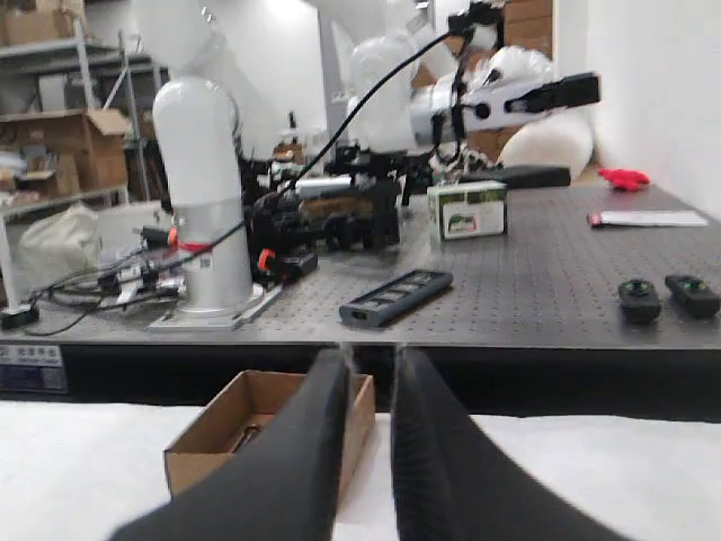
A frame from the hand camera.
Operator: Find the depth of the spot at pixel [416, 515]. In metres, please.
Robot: About 0.089 metres from the camera.
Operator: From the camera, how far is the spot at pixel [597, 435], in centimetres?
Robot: Its depth is about 52.3 centimetres.
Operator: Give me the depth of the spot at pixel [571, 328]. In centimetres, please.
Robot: The spot at pixel [571, 328] sits about 63.6 centimetres away.
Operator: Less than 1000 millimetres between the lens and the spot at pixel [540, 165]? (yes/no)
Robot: no
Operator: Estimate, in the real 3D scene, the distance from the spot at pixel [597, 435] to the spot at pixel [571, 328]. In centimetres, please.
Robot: roughly 14.2 centimetres
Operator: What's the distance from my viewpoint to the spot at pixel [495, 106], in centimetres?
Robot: Approximately 69.8 centimetres.
